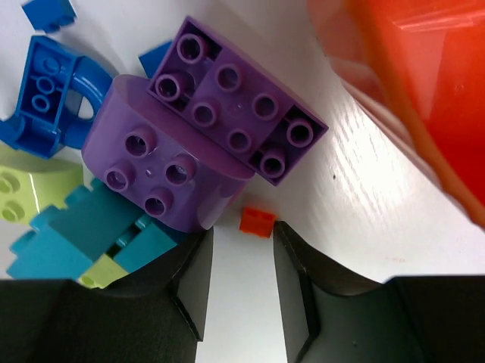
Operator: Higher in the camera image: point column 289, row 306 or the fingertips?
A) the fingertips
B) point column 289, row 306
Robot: A
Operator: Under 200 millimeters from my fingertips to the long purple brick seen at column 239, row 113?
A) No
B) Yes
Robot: B
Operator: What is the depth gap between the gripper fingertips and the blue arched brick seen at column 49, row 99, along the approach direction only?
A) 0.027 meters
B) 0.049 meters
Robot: A
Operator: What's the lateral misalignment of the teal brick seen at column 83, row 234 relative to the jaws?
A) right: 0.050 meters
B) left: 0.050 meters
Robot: B
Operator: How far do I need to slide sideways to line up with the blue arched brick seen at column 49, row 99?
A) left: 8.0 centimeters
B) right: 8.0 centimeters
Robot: A
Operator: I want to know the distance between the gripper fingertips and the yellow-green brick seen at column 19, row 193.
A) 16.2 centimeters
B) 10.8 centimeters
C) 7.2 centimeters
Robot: B
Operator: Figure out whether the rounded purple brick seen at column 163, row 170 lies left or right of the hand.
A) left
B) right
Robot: A
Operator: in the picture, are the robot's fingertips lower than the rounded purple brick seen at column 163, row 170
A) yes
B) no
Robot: A
